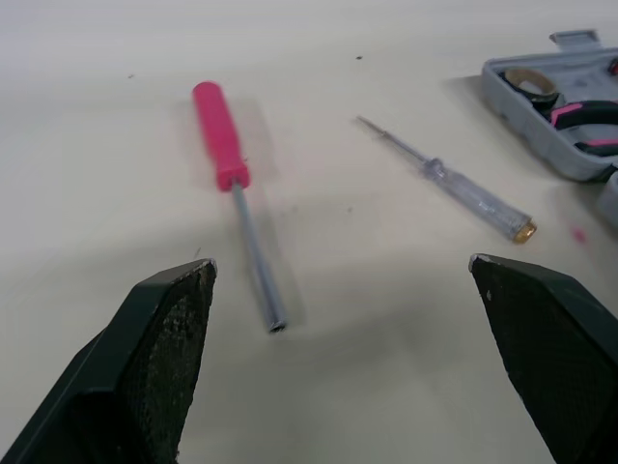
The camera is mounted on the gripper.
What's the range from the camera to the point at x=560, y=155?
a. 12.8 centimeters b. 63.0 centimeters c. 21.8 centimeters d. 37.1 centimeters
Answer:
c
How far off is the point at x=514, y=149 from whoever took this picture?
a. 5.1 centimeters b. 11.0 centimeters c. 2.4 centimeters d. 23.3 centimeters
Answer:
d
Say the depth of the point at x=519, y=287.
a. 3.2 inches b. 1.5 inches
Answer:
a
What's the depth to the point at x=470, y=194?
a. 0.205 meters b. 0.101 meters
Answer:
a
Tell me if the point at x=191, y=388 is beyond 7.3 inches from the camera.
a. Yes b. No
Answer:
b
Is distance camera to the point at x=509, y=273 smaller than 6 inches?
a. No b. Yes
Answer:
b
